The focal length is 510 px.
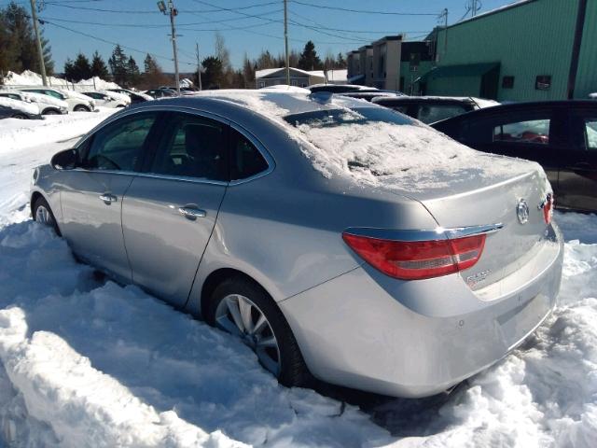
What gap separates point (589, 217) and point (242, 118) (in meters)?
4.22

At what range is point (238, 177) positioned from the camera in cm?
283

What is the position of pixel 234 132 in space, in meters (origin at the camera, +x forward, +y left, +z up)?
(2.95, 0.37, 0.53)

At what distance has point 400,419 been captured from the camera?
2.60m

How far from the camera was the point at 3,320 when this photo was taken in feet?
10.1

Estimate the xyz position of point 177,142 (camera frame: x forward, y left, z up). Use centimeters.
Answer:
(333, 79, 53)

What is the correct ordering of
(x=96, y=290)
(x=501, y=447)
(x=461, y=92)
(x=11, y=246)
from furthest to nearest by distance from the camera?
(x=461, y=92) > (x=11, y=246) > (x=96, y=290) > (x=501, y=447)

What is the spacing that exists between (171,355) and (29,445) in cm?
77

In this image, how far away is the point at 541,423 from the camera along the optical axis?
2.42 metres

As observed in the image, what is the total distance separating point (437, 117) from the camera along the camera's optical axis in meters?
8.09

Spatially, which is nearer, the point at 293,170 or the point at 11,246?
the point at 293,170

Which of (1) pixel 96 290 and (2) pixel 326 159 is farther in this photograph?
(1) pixel 96 290

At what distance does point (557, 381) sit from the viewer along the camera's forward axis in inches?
107

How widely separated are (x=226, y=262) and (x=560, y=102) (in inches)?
184

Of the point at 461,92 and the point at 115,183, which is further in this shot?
the point at 461,92

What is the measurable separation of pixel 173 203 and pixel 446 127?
4.43 meters

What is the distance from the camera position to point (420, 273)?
2152 millimetres

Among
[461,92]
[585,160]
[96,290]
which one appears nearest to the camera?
[96,290]

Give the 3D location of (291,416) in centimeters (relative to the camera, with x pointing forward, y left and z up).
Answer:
(242, 3, -91)

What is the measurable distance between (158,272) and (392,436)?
1748mm

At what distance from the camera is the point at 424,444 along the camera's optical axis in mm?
2254

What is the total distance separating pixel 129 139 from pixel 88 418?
217 centimetres

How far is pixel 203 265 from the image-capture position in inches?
114
